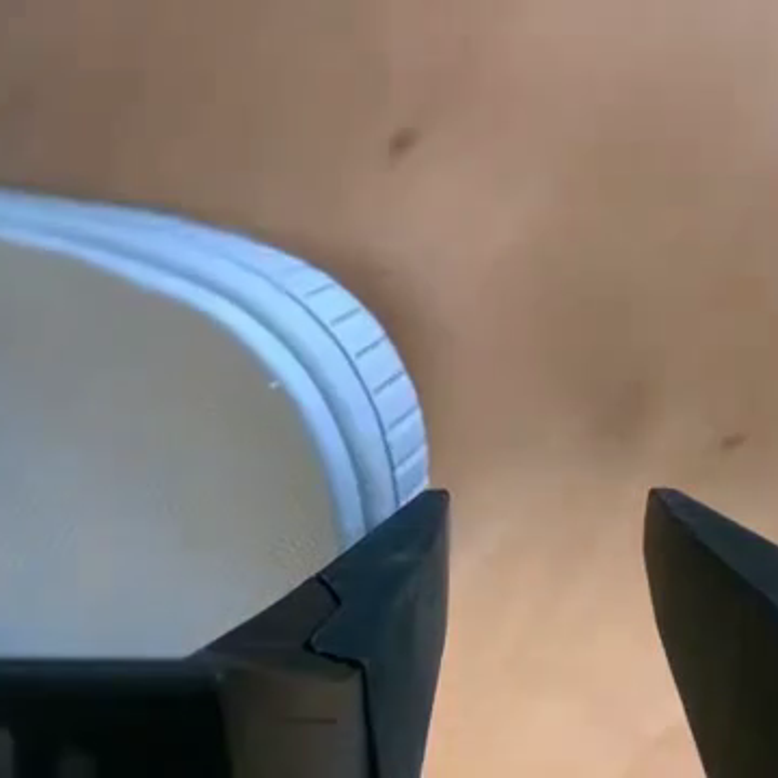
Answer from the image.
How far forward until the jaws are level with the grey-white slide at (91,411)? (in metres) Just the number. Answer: 0.026
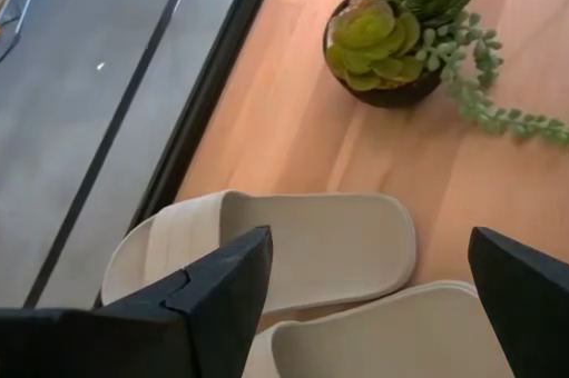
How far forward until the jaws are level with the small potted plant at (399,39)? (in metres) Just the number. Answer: 0.164
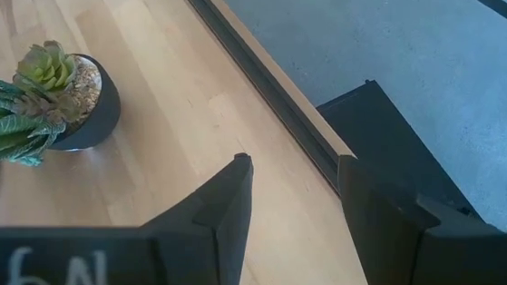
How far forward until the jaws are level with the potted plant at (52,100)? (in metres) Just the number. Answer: 0.153
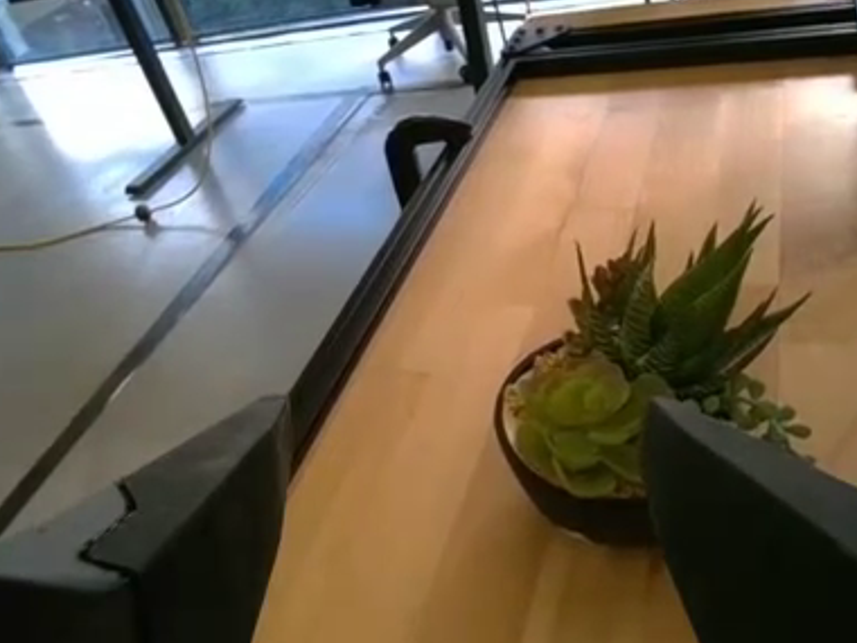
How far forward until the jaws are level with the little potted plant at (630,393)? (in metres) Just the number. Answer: 0.170
